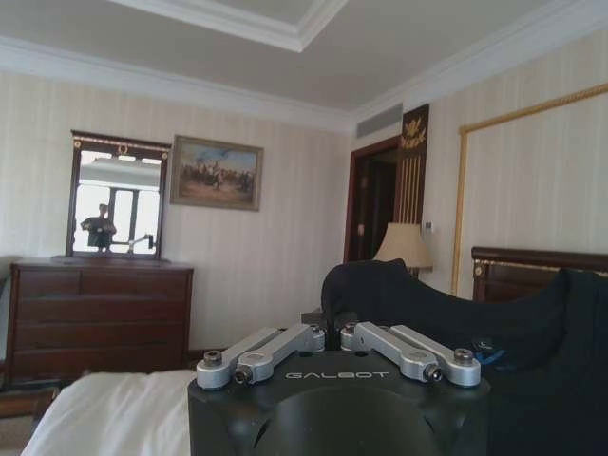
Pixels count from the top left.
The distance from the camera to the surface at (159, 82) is 10 ft.
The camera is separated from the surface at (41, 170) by 9 ft.
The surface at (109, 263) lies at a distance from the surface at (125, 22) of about 5 ft.
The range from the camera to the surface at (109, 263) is 9 ft.
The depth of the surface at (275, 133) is 12 ft.
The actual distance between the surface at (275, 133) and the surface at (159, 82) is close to 4 ft.
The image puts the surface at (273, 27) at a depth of 8 ft.
